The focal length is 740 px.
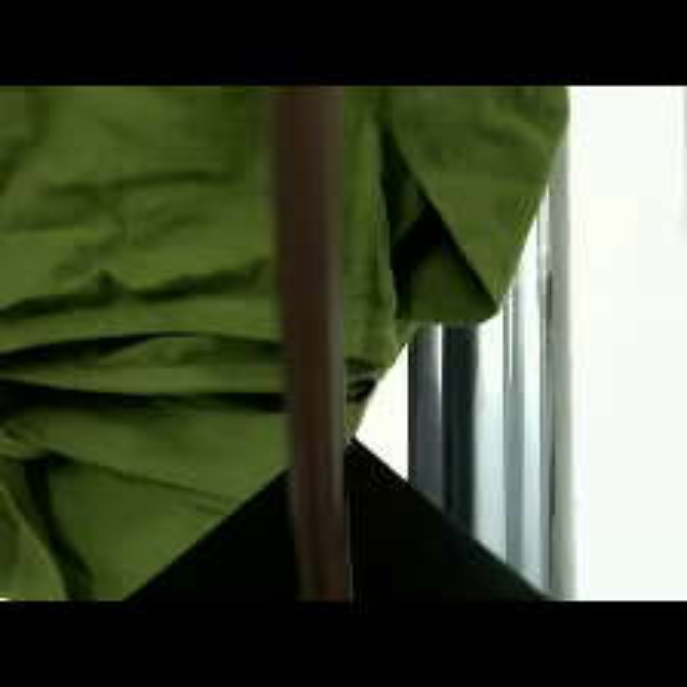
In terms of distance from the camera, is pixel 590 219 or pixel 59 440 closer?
pixel 59 440

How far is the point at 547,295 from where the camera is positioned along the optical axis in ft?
1.066

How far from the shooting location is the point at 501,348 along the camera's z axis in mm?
322

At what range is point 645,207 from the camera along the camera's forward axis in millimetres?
332

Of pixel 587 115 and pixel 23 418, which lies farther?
pixel 587 115

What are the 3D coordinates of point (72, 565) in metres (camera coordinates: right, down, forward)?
(-0.084, 0.071, 0.249)

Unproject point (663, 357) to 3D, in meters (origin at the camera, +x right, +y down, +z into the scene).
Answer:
(0.154, 0.001, 0.331)

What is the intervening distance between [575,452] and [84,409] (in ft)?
0.681

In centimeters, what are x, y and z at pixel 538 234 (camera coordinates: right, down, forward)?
(9.6, -5.3, 32.5)

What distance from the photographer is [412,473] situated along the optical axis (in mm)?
312

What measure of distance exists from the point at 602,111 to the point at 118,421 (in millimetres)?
249

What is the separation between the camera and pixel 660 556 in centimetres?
32.6

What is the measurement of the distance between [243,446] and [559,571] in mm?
169

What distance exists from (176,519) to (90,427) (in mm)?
41

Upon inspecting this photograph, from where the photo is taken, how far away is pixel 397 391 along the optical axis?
1.029 feet

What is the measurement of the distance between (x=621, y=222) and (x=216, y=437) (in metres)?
0.212

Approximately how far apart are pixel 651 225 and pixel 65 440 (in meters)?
0.264

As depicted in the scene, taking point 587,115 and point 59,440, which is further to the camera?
point 587,115

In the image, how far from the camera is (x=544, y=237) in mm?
325

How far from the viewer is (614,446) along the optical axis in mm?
326

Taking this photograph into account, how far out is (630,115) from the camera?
33.2cm
